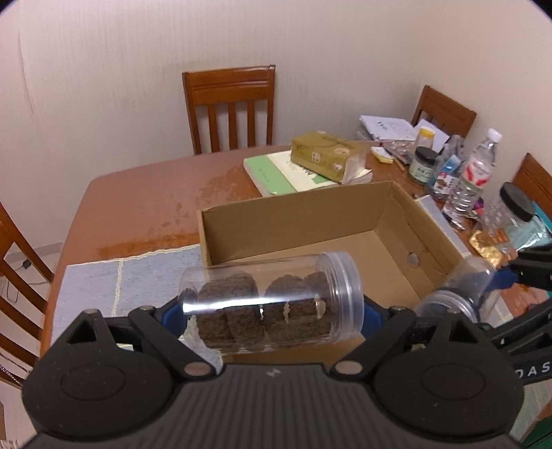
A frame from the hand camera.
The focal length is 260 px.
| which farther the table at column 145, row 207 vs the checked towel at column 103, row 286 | the table |
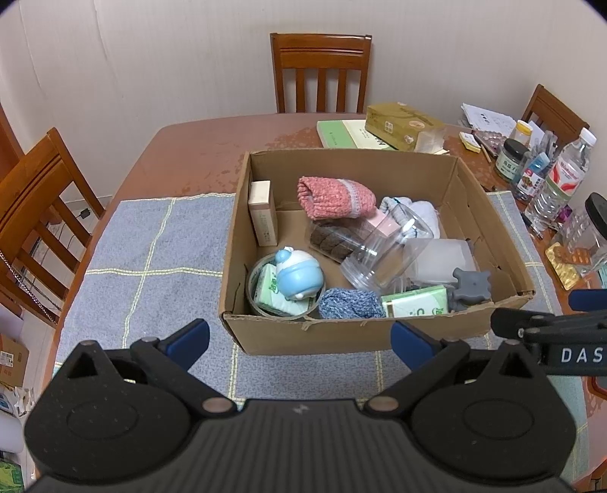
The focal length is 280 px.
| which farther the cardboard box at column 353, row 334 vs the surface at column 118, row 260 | the surface at column 118, row 260 |
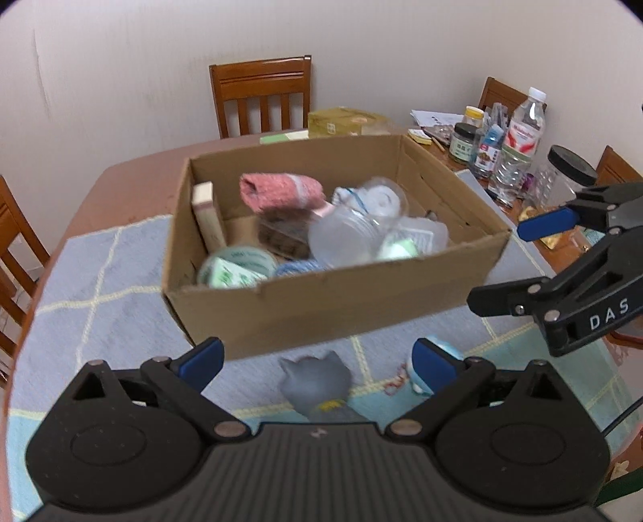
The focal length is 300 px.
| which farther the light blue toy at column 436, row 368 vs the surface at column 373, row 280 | the surface at column 373, row 280 |
